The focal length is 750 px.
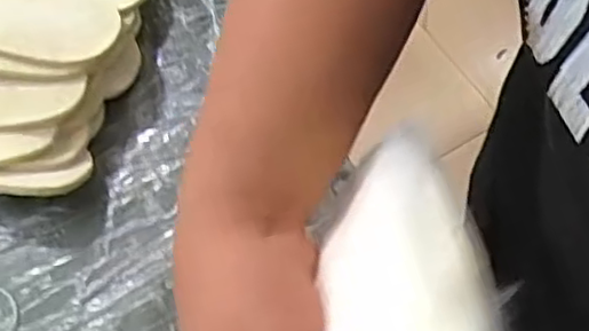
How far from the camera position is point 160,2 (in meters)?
0.563

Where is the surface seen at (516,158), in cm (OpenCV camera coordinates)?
(16.1, -0.5, 53.5)

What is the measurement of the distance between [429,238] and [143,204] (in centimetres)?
28.4

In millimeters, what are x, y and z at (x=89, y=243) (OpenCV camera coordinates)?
(-129, 49, 483)

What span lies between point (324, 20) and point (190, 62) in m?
0.230

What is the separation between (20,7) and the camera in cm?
51.2

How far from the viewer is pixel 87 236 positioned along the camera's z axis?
0.485 m

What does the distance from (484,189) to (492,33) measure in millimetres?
999

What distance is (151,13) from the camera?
564 mm

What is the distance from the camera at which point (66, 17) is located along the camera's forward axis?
0.512 metres

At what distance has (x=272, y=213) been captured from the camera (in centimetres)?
29.9

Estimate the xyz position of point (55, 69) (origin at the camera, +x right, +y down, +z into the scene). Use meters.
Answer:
(-0.151, -0.061, 0.486)

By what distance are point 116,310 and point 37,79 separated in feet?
0.506

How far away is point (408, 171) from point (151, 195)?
0.823 feet

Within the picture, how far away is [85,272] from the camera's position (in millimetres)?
474

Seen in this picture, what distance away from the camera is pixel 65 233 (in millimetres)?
487

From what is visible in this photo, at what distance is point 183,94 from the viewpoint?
1.732 feet
